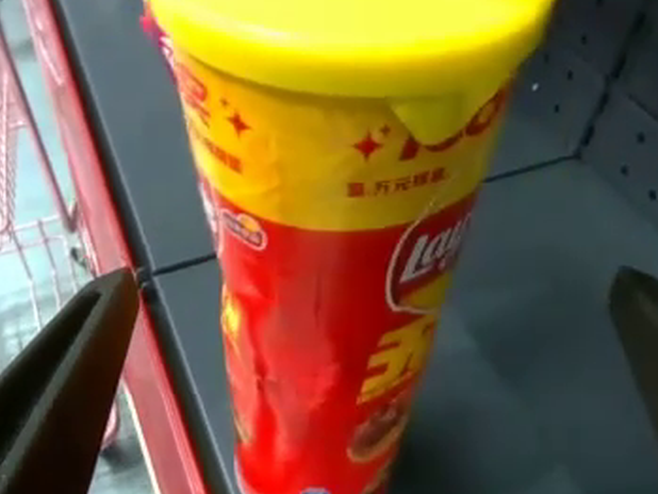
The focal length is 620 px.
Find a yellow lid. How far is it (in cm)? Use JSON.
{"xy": [419, 38], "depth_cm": 8.5}
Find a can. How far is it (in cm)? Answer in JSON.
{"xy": [344, 163], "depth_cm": 10.0}
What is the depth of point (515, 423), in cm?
28.1
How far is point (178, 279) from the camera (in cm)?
32.1
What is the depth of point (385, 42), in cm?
8.5
